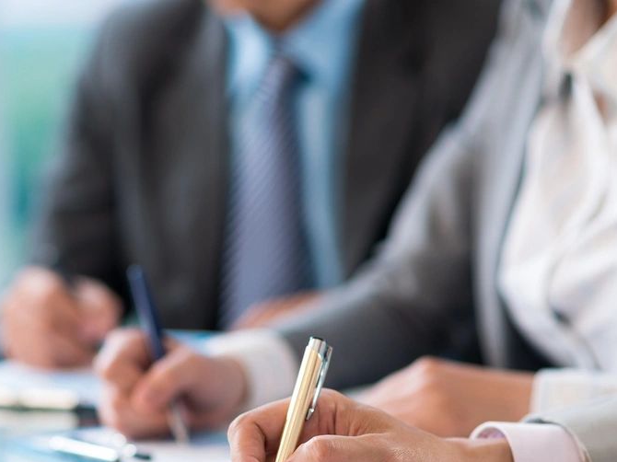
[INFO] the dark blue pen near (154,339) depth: 1.36 metres.
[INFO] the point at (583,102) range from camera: 1.39 metres.
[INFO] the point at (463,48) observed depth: 1.91 metres.
